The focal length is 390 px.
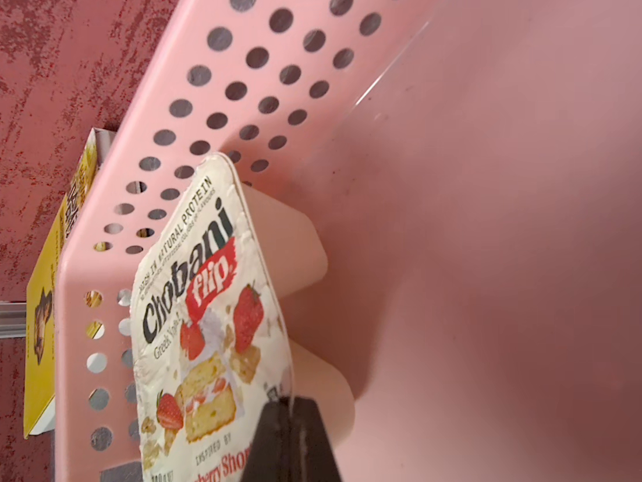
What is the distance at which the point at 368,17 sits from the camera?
0.441ft

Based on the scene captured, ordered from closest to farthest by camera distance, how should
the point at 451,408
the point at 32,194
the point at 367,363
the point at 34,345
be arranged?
the point at 451,408, the point at 367,363, the point at 32,194, the point at 34,345

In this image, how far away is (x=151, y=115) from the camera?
13.5 centimetres

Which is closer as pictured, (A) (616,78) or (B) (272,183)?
(A) (616,78)

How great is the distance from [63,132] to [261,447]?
37.7cm

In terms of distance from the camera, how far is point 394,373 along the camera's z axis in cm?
14.6

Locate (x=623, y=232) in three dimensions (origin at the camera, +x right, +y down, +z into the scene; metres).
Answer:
(0.074, -0.003, 0.104)

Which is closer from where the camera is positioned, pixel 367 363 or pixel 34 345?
pixel 367 363

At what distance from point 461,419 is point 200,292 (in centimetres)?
9.1

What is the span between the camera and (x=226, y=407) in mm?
120

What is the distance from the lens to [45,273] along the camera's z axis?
413mm

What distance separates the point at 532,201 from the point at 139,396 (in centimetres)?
16.0

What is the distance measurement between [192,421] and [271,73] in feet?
0.382

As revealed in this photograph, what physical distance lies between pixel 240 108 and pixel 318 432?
0.110 metres

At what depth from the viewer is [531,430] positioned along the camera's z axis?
117 millimetres

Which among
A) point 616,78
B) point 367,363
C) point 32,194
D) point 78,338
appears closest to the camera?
point 616,78

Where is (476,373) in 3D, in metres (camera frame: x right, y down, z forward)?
(0.046, 0.036, 0.127)

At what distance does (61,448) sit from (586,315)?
187 mm

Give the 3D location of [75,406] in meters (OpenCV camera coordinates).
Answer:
(-0.103, 0.064, 0.162)

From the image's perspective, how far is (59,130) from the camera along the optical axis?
341 millimetres

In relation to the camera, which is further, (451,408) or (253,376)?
(451,408)

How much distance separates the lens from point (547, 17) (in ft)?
0.382

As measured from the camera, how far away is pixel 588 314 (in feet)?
0.358
